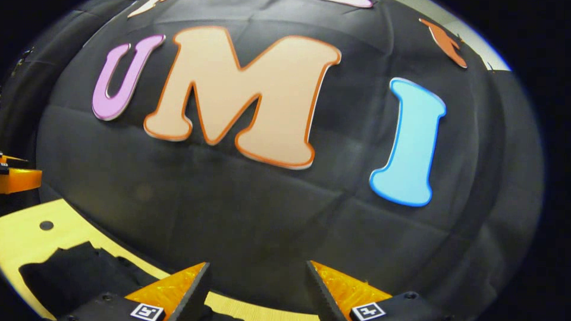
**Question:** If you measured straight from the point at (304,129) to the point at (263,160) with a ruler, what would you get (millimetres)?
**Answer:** 99mm

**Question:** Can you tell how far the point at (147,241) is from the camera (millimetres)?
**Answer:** 351mm

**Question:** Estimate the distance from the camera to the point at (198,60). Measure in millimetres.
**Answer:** 356mm

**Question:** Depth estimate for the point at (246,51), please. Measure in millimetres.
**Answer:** 361mm

